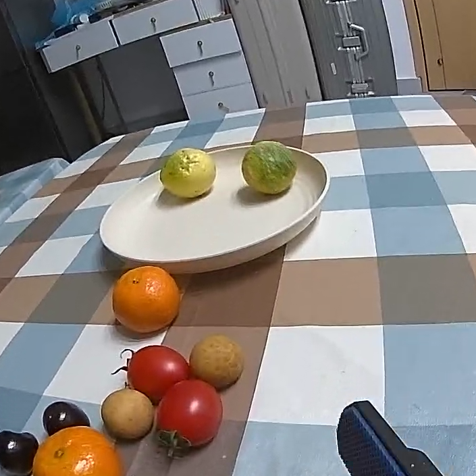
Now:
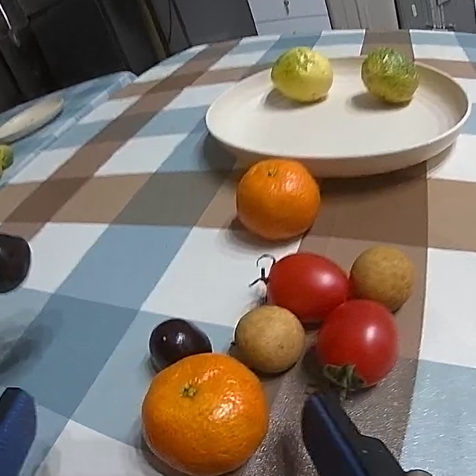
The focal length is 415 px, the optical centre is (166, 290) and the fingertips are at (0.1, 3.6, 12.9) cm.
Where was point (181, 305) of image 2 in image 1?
[72, 389]
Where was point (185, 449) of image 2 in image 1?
out of view
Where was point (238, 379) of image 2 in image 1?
[91, 444]
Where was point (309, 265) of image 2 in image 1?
[156, 356]
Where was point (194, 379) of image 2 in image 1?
[62, 444]
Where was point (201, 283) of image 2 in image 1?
[88, 372]
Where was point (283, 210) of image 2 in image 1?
[146, 310]
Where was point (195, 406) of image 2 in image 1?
[61, 462]
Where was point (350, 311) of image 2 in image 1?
[179, 390]
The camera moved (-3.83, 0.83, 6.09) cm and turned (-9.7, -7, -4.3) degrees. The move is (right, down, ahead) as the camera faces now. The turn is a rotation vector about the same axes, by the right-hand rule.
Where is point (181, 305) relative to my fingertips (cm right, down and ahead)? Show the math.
In image 1: (72, 389)
Lens distortion: too large to triangulate
Estimated depth ≈ 20.7 cm
Right of the camera = (x − centre x) × depth ÷ focal length = (181 − 166) × 20.7 ÷ 415 = 0.7 cm
Down from the camera = (y − centre y) × depth ÷ focal length = (305 − 290) × 20.7 ÷ 415 = 0.7 cm
From the fingertips = (right, down, depth) − fingertips = (0.7, 0.7, 20.7) − (0.1, 3.6, 12.9) = (0.6, -2.9, 7.8) cm
Between the fingers? no
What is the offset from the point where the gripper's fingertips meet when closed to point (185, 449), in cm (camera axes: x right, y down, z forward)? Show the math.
In image 1: out of view, so can't triangulate
Estimated depth ≈ 11.9 cm
Right of the camera ≈ 0.6 cm
Down from the camera ≈ 4.8 cm
From the fingertips = (right, down, depth) − fingertips = (0.6, 4.8, 11.9) − (0.1, 3.6, 12.9) = (0.5, 1.2, -1.0) cm
Between the fingers? yes
